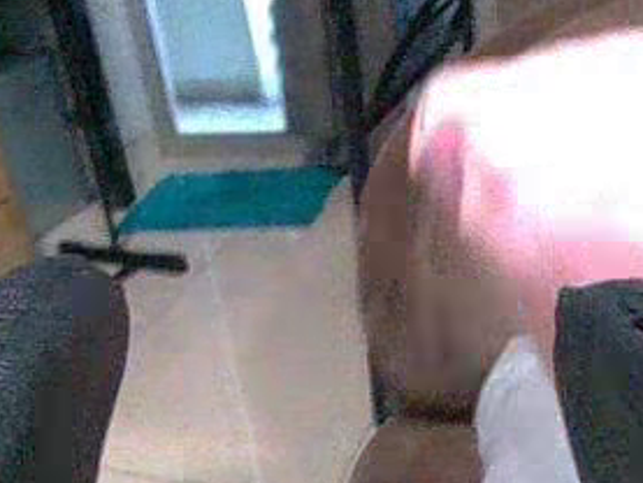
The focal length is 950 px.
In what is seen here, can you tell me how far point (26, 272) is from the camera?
0.306 ft

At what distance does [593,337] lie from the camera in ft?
0.311

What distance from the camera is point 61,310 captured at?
8.4cm

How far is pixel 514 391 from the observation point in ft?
2.163

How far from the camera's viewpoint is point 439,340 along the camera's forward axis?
0.821 m

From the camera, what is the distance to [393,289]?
0.826 metres

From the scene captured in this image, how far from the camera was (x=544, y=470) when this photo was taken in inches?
23.44

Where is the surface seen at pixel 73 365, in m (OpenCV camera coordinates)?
(-0.021, 0.011, 0.080)

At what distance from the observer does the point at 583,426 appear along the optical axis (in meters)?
0.099

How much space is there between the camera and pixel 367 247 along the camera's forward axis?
83.7cm
